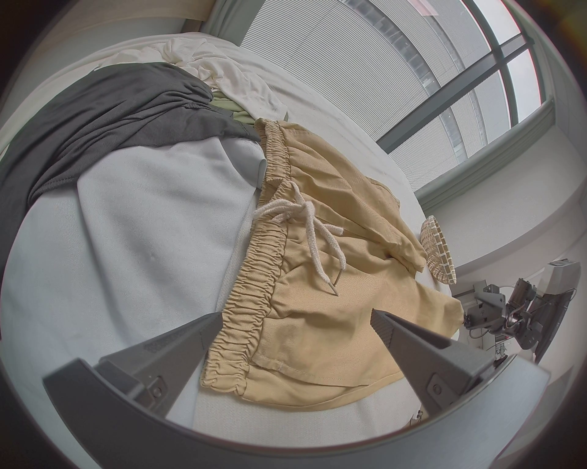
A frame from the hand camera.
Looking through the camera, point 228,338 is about 3in away.
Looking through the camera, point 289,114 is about 12in away.
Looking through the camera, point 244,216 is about 6in away.
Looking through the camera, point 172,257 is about 3in away.
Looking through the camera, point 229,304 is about 4in away.
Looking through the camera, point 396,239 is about 9in away.
